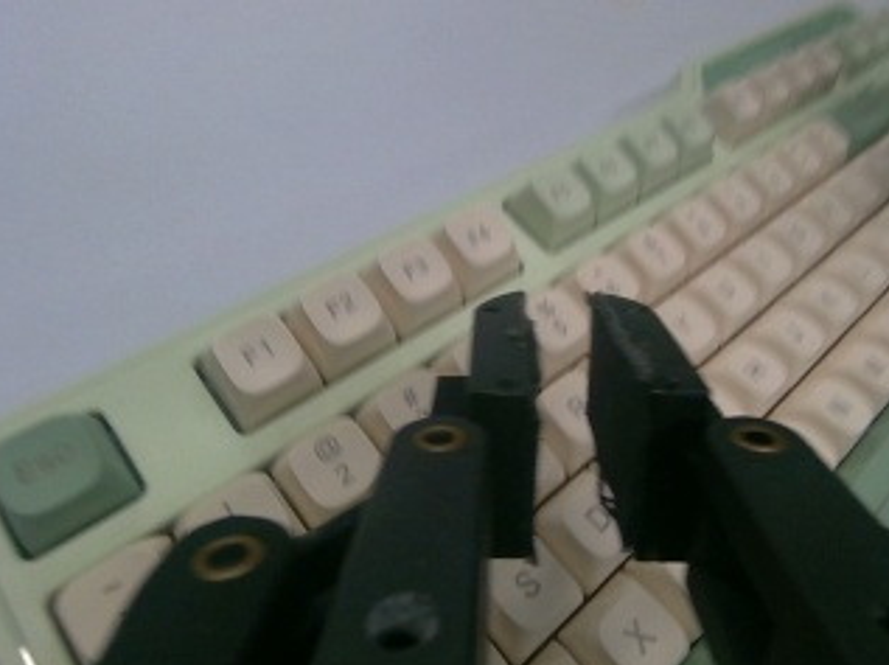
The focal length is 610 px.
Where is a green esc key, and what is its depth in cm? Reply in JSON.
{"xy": [60, 475], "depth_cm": 9.8}
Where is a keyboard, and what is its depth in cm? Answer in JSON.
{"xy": [825, 203], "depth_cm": 18.4}
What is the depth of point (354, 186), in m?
0.202
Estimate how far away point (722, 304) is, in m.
0.153
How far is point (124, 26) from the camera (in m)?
0.234
